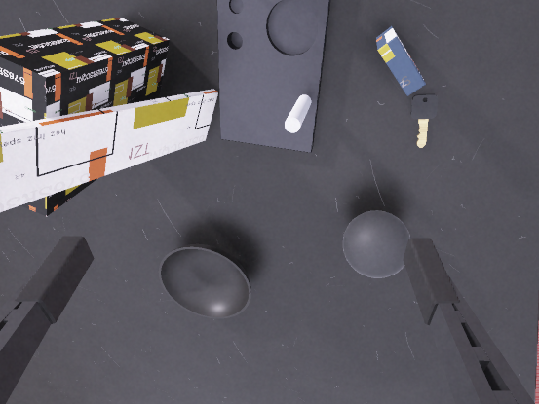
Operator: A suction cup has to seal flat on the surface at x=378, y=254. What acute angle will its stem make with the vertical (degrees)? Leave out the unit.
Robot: 21
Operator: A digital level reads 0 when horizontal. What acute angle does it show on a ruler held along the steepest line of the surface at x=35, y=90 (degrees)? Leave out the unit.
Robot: 0
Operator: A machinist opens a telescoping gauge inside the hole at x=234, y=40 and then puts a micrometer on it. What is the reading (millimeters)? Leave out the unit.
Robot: 14
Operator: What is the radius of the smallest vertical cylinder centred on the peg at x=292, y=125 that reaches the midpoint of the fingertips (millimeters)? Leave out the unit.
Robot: 24
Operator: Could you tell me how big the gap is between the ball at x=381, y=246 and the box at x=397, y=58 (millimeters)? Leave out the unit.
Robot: 121
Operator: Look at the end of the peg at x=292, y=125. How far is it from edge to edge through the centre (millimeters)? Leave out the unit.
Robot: 12
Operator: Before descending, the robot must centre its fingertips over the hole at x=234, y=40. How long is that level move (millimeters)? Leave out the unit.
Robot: 81
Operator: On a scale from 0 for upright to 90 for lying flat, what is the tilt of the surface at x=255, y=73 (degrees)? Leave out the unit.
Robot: 90
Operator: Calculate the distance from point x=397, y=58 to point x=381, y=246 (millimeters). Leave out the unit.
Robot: 160
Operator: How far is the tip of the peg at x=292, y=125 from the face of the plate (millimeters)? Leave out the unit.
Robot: 61
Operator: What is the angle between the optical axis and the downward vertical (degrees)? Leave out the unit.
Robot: 34
